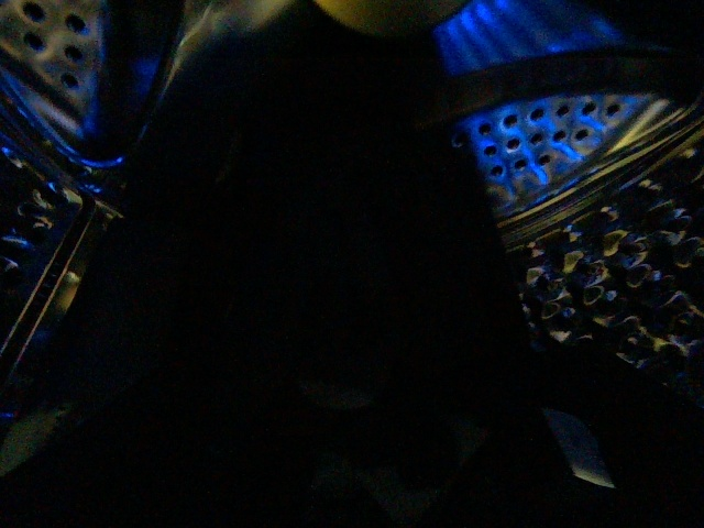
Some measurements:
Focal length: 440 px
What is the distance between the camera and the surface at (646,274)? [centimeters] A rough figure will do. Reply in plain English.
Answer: The distance from the camera to the surface at (646,274) is 29 centimeters.
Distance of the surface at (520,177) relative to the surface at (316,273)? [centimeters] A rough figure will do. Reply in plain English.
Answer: From the surface at (316,273) to the surface at (520,177) it is 20 centimeters.
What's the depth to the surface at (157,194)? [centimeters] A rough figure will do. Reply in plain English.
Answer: Seen from the camera, the surface at (157,194) lies at a depth of 29 centimeters.
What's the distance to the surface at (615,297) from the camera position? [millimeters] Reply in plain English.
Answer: The estimated depth of the surface at (615,297) from the camera is 302 millimeters.
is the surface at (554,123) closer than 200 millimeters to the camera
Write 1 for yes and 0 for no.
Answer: 0
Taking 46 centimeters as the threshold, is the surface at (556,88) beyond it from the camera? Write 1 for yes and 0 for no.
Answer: 0
